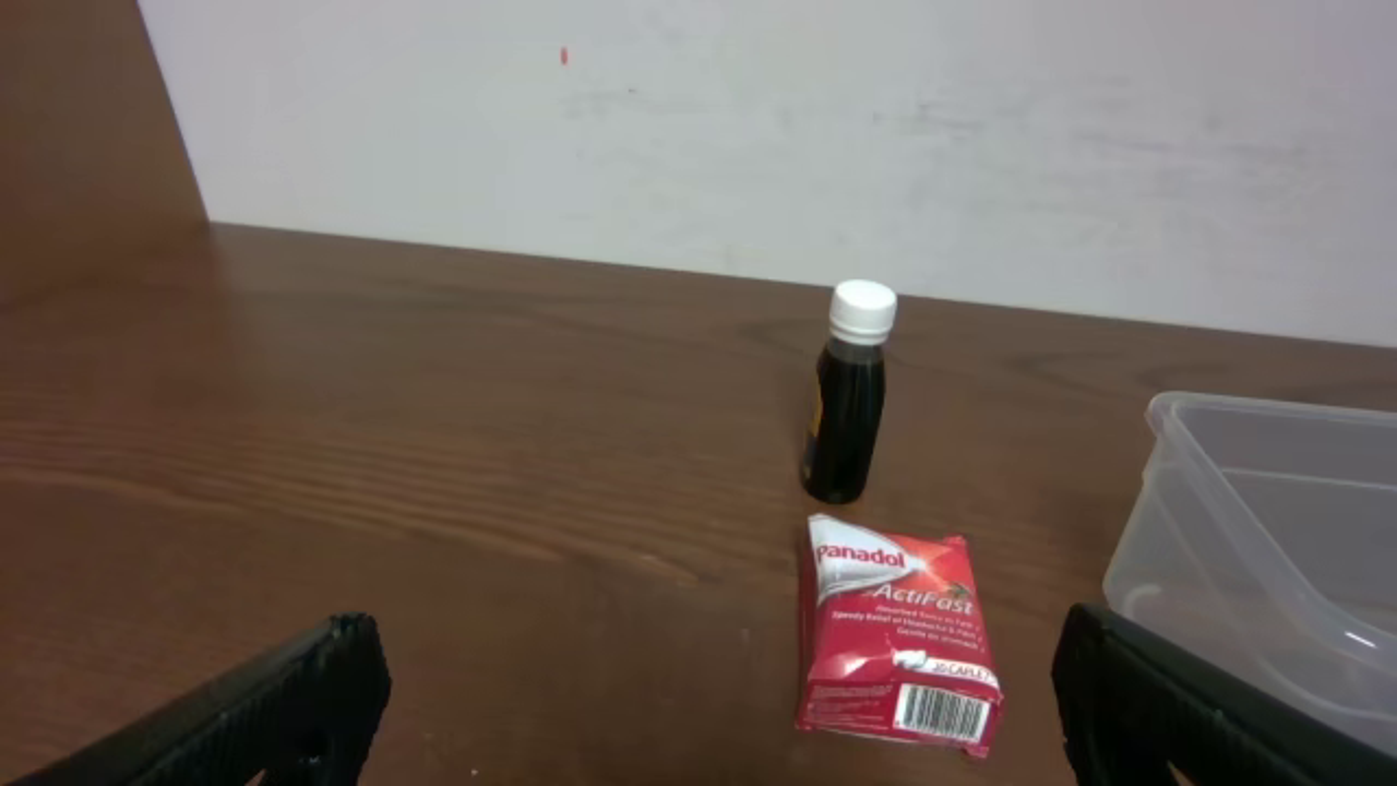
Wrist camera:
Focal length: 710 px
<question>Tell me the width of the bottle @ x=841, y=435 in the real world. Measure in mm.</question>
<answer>31 mm</answer>
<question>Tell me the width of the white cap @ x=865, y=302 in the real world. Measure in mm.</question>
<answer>27 mm</answer>
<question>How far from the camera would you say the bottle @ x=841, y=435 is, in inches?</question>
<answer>13.7 in</answer>
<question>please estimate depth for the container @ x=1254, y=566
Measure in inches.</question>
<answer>8.8 in</answer>
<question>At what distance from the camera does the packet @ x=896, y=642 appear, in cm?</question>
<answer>25.4 cm</answer>
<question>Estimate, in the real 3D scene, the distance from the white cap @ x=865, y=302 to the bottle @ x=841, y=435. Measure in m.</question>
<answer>0.068 m</answer>
